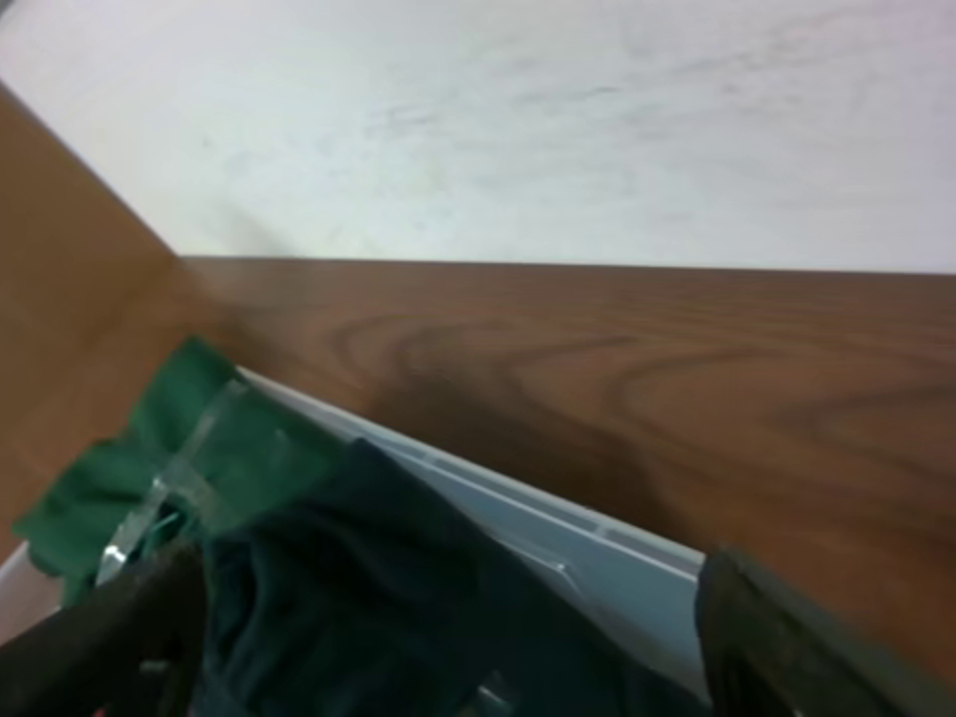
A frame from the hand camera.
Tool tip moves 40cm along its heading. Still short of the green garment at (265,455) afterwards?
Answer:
No.
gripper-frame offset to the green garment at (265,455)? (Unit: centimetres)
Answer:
left 8.7, down 9.4, forward 17.9
